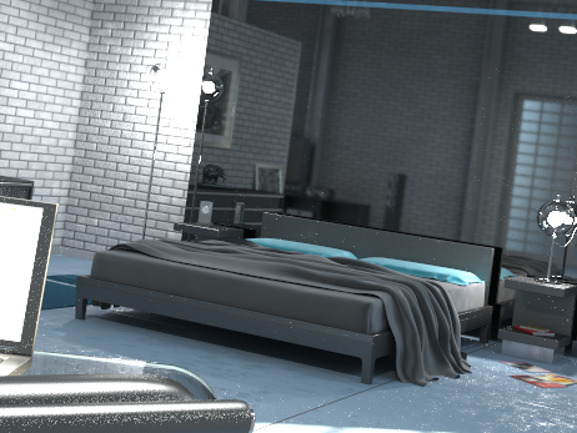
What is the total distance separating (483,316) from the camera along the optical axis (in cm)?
764

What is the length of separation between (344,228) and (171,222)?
172 centimetres

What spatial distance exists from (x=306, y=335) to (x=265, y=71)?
10.9ft

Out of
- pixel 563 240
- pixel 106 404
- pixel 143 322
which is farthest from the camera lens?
pixel 563 240

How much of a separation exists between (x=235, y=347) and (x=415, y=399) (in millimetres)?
1239

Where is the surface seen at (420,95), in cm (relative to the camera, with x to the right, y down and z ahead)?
(98, -90, 817)

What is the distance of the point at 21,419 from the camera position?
686 millimetres

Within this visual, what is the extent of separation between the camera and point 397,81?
27.1ft

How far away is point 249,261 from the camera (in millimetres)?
6632

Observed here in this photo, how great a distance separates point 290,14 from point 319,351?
312cm

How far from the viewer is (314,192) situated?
28.1ft

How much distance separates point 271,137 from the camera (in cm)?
871

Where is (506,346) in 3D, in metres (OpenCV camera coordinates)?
(1.44, 0.86, 7.41)

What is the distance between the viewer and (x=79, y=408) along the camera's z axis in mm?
713

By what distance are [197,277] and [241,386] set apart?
1.07 metres

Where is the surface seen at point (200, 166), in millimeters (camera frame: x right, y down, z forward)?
(-716, -408, 9001)

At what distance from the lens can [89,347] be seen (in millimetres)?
5865

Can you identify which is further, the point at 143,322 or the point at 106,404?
the point at 143,322

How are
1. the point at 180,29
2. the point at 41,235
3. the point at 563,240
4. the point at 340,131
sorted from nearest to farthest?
1. the point at 41,235
2. the point at 563,240
3. the point at 340,131
4. the point at 180,29

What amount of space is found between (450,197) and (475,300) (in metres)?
0.87

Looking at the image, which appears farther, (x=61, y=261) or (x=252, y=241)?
(x=61, y=261)

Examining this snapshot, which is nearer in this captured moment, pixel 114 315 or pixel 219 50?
pixel 114 315

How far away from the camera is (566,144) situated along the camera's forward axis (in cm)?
770
